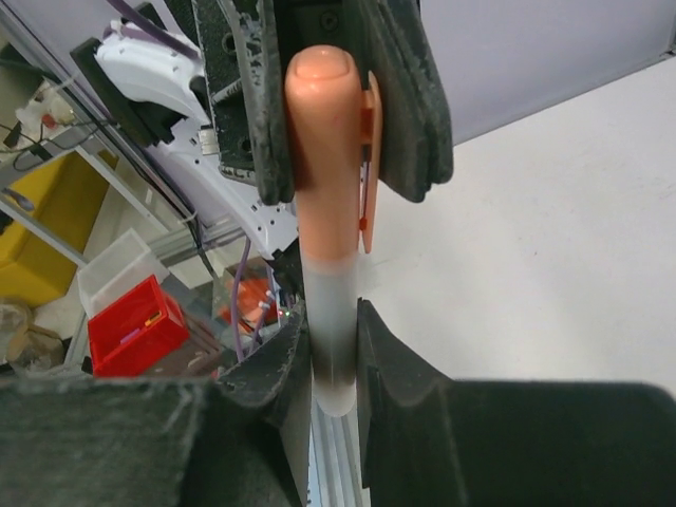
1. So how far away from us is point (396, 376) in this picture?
Around 77 millimeters.
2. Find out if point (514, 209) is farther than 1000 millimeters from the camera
No.
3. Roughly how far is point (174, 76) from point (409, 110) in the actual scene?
Around 303 millimeters.
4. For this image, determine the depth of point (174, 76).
Around 318 millimeters.
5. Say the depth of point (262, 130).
Around 73 millimeters.
